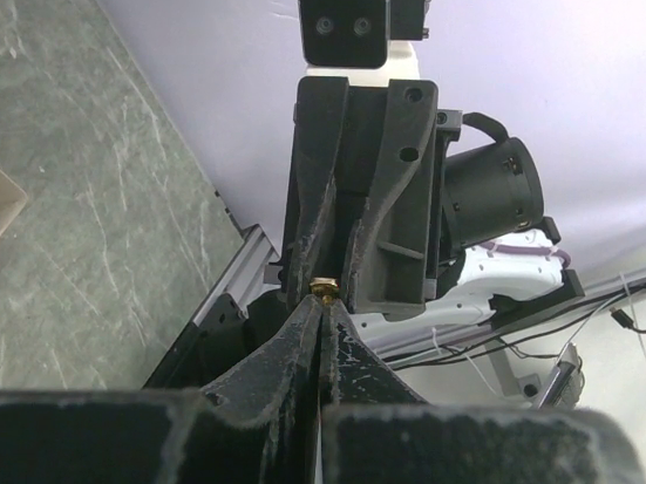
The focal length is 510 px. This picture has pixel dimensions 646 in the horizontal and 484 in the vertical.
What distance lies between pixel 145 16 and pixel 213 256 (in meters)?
0.347

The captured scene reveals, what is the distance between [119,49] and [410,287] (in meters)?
0.597

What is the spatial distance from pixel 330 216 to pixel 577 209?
2.307ft

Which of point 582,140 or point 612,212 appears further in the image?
point 612,212

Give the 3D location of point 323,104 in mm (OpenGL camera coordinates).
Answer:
(0, 59, -219)

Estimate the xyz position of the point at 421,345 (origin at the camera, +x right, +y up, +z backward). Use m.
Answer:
(0.165, -0.172, -0.838)

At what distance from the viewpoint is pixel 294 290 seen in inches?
5.80

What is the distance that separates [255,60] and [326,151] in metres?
0.559

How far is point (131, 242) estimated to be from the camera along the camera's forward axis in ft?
1.787

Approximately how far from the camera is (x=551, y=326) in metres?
0.783

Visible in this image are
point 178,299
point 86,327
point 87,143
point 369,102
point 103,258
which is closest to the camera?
point 369,102

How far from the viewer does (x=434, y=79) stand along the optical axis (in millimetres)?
693

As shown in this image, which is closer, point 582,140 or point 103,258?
point 103,258

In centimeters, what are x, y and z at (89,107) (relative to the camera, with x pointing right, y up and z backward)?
(-25.5, 14.8, -56.4)

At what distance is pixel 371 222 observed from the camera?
0.164m

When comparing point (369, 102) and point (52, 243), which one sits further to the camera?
point (52, 243)

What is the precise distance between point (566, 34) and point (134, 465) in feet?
2.482

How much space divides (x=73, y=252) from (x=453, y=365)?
28.42 inches

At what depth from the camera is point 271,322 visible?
19.97 inches

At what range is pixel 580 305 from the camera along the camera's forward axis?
2.450 ft

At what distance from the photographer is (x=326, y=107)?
21.9cm

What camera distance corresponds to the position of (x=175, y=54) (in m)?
0.727

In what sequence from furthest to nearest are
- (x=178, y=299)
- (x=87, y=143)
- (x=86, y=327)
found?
(x=178, y=299)
(x=87, y=143)
(x=86, y=327)
